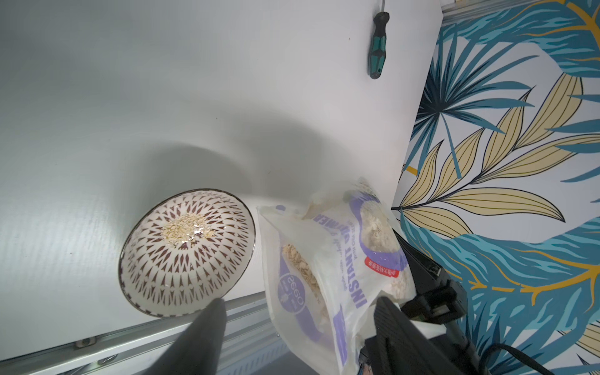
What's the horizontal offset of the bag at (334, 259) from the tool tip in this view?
right: 2.5 cm

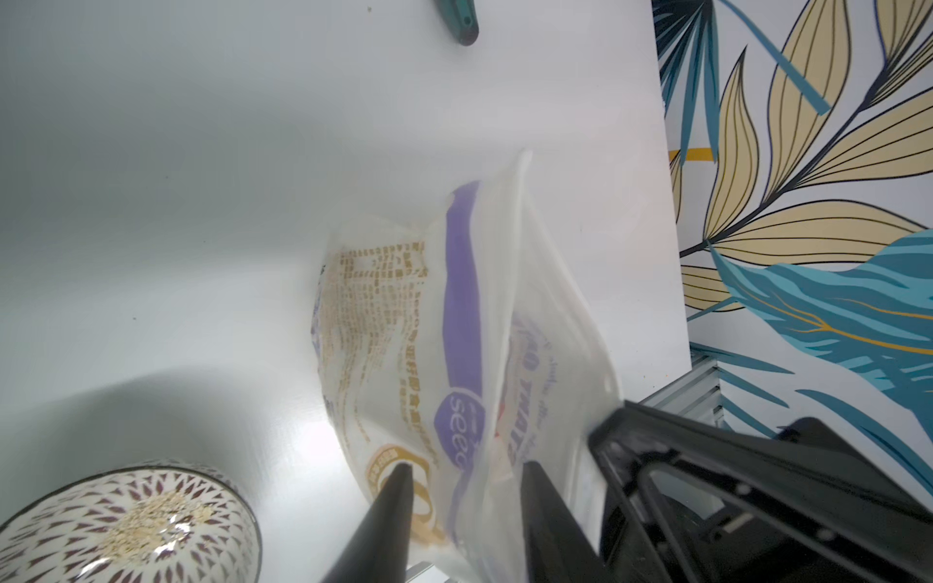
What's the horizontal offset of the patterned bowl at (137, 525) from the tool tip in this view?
left: 19.1 cm

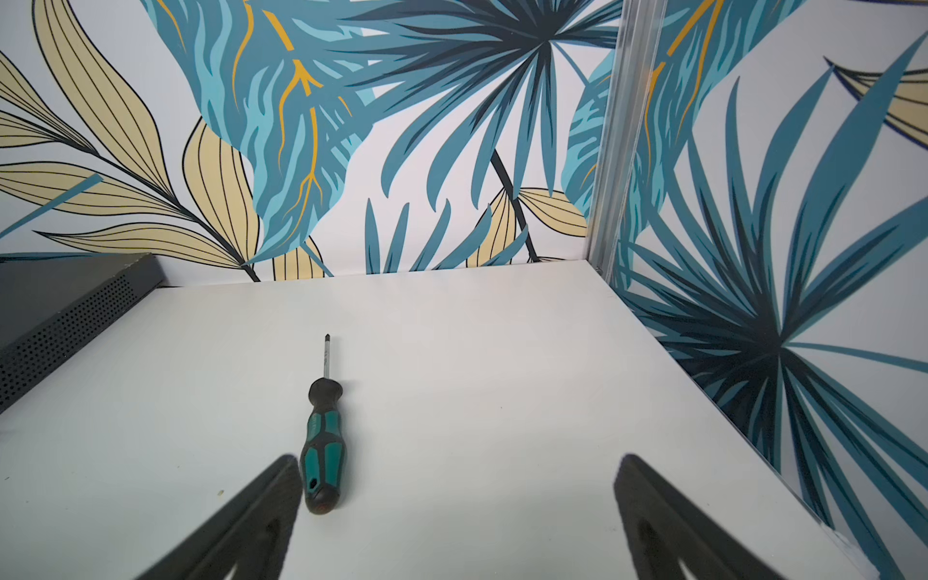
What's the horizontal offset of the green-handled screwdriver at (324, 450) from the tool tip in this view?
left: 8.9 cm

